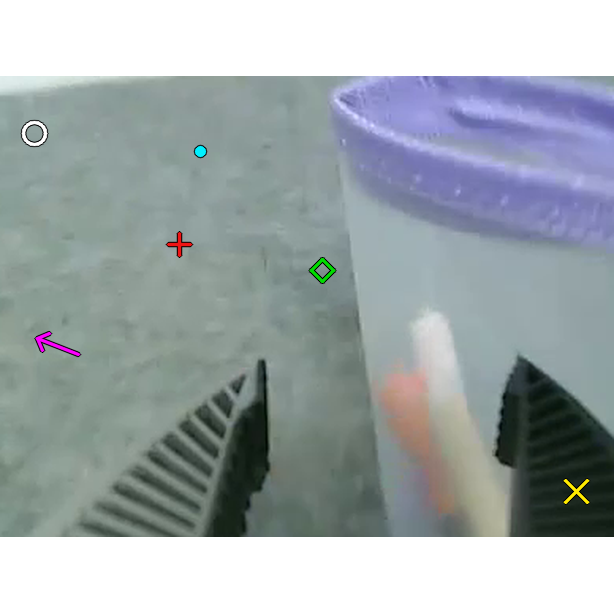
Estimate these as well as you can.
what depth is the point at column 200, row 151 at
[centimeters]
approximately 45.4 cm
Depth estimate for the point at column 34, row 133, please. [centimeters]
approximately 43.9 cm
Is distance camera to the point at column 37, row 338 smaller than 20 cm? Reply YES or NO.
NO
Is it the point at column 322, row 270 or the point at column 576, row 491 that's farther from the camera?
the point at column 322, row 270
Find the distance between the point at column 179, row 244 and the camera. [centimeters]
approximately 39.6 cm
